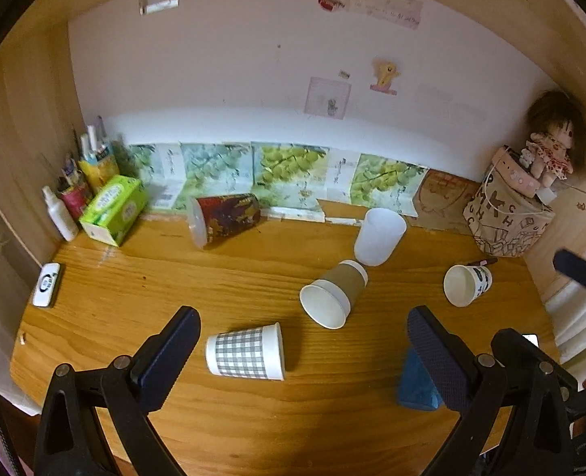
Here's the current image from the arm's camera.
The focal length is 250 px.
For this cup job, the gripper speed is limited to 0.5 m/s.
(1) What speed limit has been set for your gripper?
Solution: The gripper speed limit is 0.5 m/s.
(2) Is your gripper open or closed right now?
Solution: The gripper is open, with its dark fingers spread apart.
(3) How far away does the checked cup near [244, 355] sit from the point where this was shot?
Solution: About 0.243 m.
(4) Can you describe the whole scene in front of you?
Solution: A wooden table stands against a pale wall, with several cups spread over it, some lying on their sides. A green box, a white bottle and a container of pens or tools are at the left, and a doll sits on a woven-looking basket at the right. Dark gripper parts reach in from the lower left and the right.
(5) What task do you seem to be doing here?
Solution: It looks like the task is picking up or sorting the cups scattered on the table.
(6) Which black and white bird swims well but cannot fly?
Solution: A penguin
